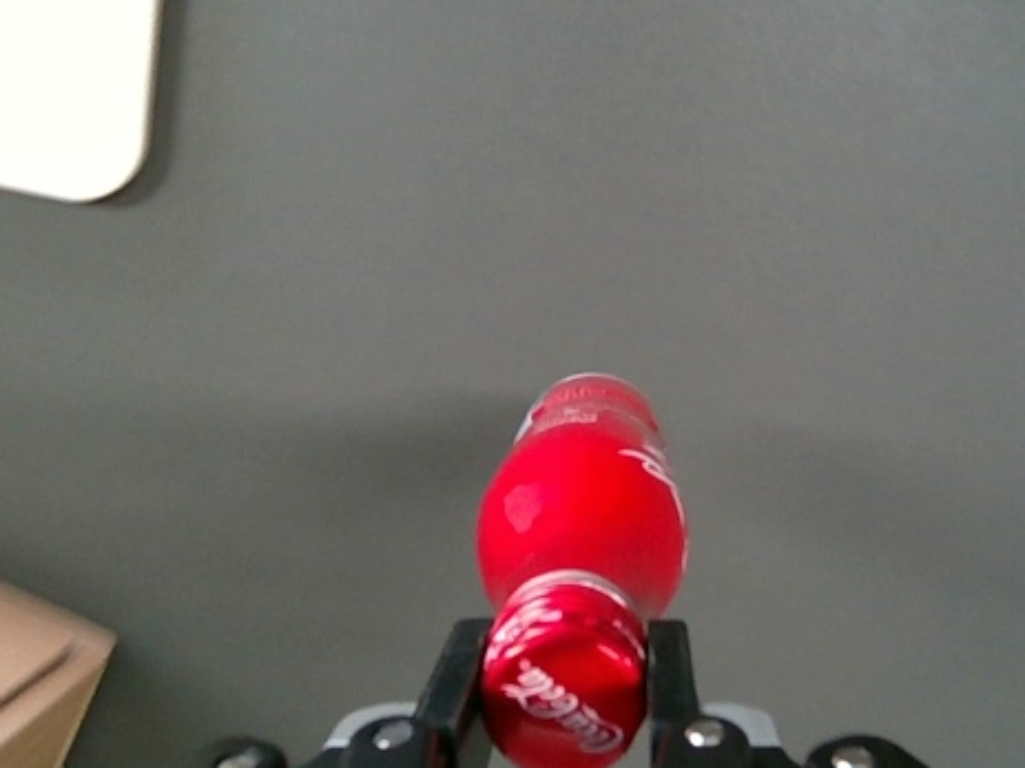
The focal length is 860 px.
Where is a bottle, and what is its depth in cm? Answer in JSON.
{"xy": [581, 507], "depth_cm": 17.1}
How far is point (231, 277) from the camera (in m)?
0.44
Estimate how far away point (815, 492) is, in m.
0.47
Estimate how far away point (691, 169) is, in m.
0.43
